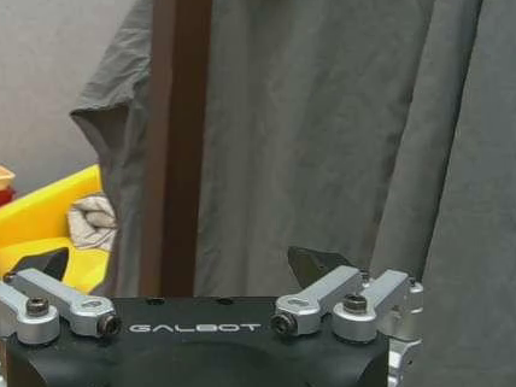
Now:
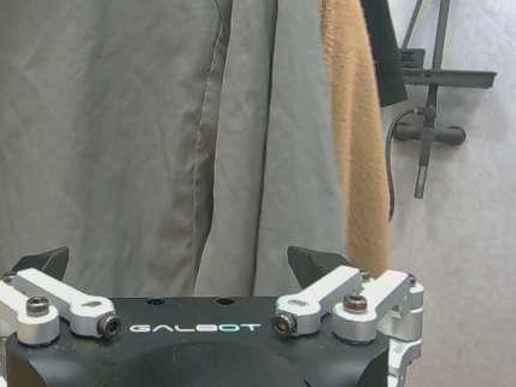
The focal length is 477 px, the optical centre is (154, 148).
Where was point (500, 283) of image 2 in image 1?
out of view
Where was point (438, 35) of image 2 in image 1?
out of view
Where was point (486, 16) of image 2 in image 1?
out of view
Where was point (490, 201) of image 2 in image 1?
out of view
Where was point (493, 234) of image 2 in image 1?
out of view
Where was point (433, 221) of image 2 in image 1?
out of view
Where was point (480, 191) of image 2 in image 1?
out of view
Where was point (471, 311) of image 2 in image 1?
out of view
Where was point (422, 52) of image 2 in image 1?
out of view
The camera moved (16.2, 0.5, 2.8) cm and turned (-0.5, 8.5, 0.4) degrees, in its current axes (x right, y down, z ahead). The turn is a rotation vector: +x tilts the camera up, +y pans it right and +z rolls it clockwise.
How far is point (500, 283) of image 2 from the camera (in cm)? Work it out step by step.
Match in image 1: out of view, so can't triangulate
Estimated depth: about 138.5 cm
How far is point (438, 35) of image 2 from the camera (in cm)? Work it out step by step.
Match in image 1: out of view, so can't triangulate
Estimated depth: about 137.2 cm
